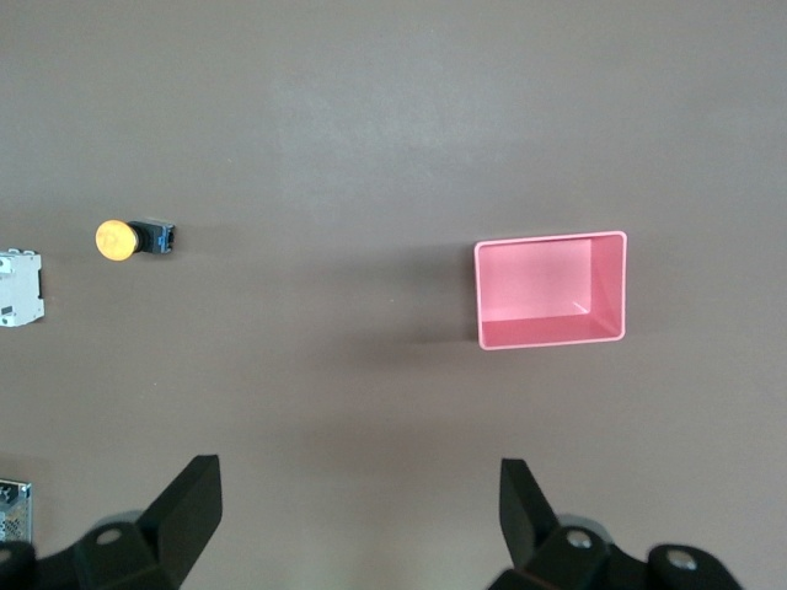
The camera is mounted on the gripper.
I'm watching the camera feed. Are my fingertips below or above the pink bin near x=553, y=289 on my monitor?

In the picture, the fingertips are below the pink bin near x=553, y=289.

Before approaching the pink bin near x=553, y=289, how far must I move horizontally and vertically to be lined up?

The sideways and vertical offset from the gripper's axis to the pink bin is 18.9cm to the right and 2.5cm up.

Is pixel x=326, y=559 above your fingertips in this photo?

No.

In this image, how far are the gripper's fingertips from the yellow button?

The separation between the fingertips and the yellow button measures 40.5cm.

